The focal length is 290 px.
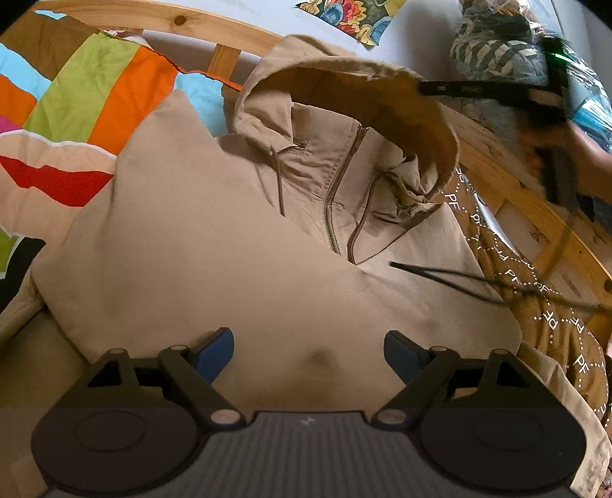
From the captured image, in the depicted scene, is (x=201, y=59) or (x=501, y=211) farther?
(x=501, y=211)

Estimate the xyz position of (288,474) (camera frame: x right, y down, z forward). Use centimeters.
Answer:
(-0.4, 3.8, 4.2)

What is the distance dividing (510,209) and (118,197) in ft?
2.21

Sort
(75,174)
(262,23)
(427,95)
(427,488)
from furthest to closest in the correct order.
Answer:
1. (262,23)
2. (427,95)
3. (75,174)
4. (427,488)

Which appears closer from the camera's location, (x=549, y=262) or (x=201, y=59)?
(x=201, y=59)

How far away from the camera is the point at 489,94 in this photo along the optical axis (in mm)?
176

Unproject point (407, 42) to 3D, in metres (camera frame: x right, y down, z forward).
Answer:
(0.254, -0.575, 0.532)

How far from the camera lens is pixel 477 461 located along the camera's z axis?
1.50 inches

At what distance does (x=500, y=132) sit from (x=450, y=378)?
2.121 ft

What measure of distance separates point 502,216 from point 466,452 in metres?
0.64

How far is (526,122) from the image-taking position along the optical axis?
0.17 meters

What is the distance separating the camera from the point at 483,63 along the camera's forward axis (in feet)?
1.37

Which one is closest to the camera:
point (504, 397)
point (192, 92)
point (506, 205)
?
point (504, 397)

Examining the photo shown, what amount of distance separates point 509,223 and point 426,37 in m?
0.54

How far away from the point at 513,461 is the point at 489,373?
0.04m

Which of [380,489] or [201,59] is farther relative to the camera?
[201,59]

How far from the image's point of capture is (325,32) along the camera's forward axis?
18.22 inches

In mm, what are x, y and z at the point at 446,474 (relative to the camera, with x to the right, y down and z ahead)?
(26, 39, 38)

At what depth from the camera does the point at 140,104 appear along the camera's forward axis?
0.863 ft

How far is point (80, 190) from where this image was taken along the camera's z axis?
6.37 inches

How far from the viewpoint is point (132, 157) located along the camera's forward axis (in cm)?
17.5

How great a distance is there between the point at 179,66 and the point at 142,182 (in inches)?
14.00

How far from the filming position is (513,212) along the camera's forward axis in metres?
0.49
